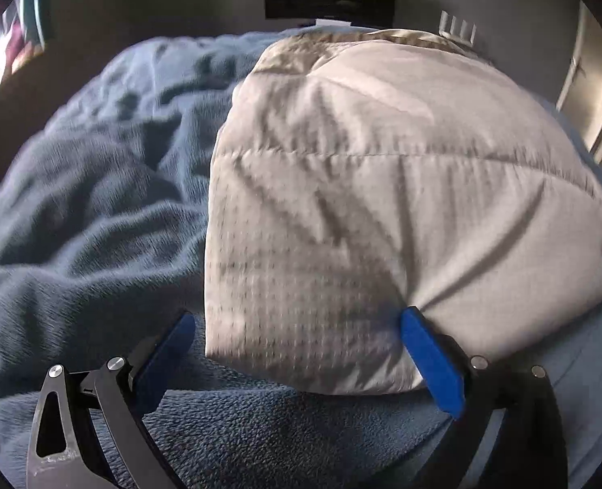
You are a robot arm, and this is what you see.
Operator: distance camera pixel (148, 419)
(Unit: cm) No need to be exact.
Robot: Estimated at 7 cm.
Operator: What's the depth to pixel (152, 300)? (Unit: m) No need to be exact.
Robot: About 0.11 m from the camera.
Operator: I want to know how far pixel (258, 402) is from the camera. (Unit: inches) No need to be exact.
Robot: Somewhere near 4 in.
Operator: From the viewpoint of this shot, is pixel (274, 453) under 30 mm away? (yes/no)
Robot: No.
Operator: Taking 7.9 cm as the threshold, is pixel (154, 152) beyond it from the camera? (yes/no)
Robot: Yes.
